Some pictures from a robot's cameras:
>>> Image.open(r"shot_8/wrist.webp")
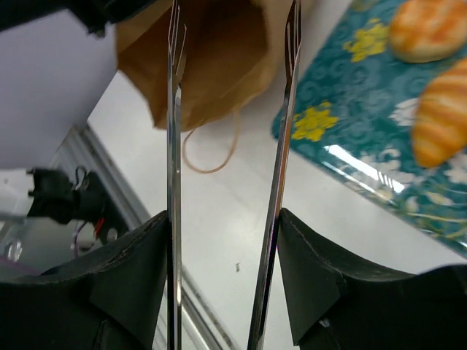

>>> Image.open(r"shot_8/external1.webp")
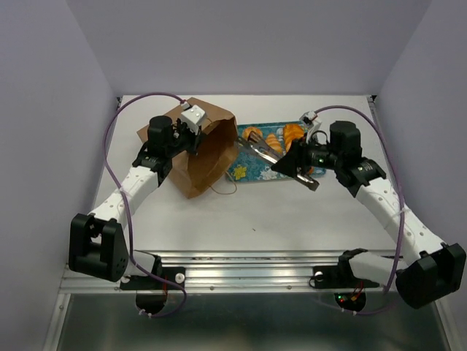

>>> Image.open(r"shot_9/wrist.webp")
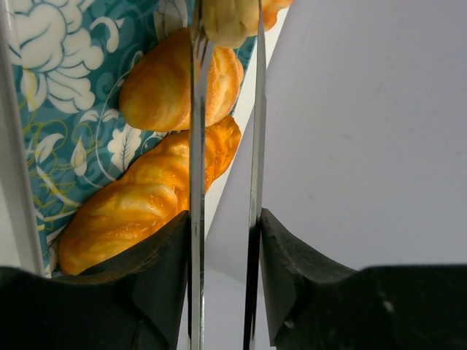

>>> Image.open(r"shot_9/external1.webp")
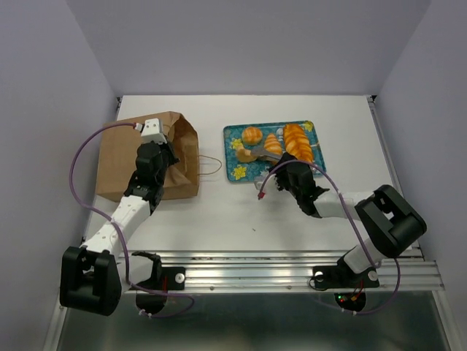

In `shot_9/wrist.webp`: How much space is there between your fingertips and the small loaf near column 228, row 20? 0.102 m
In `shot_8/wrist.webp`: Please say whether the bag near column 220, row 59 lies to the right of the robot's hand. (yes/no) No
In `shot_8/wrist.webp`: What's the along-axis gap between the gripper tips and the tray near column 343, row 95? 0.246 m
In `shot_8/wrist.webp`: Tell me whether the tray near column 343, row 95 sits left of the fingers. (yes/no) No
